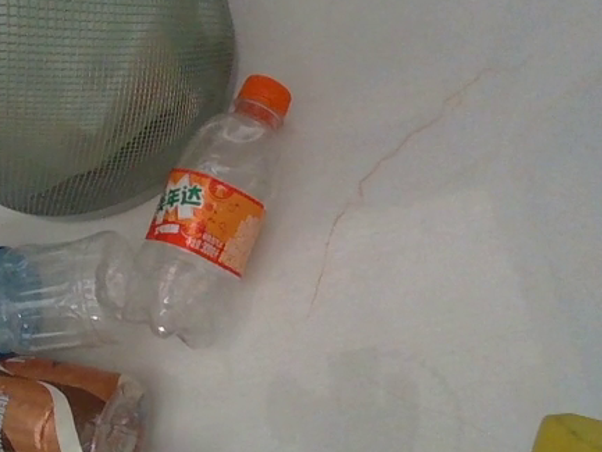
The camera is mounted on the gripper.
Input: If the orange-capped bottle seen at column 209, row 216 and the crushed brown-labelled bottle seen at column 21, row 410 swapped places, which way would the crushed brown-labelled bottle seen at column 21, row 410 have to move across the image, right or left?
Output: right
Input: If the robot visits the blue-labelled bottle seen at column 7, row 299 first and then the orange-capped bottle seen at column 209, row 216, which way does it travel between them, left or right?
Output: right
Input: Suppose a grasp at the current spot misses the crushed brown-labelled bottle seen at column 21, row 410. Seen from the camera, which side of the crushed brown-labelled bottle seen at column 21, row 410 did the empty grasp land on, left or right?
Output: right
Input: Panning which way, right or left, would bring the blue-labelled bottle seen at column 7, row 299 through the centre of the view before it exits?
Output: left
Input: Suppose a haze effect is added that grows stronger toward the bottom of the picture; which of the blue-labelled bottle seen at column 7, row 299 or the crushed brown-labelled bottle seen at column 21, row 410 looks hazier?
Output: the crushed brown-labelled bottle
